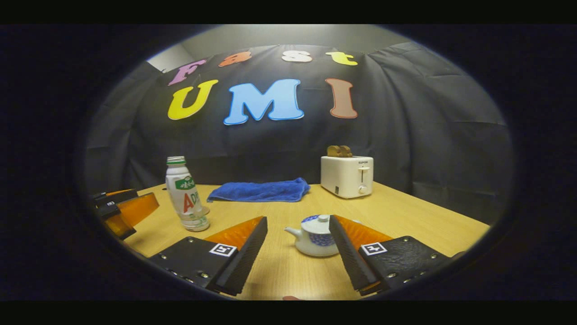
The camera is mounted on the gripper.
**Point to a bottle. If something is missing from the image, reply "N/A".**
<185, 194>

**how far away is the blue towel from the camera in this shot
Tell me briefly. If something is missing from the image, reply "N/A".**
Roughly 49.0 cm.

**Assess if pixel <216, 210> is at a larger distance from the camera than pixel <388, 249>. (yes/no)**
Yes

**In the actual world, the table near <406, 211> is how far from pixel <400, 217>? Tell me briefly. If something is missing from the image, reply "N/A".**
It's about 4.3 cm.

**How much is the distance from pixel <313, 273> to pixel <198, 212>? Tell me briefly.**
Roughly 23.2 cm.

**Give a pixel on a white toaster, and its distance along the optical axis in centimetres. If something is missing from the image, reply "N/A".**
<346, 175>, 41.2 cm

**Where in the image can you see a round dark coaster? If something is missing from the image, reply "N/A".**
N/A

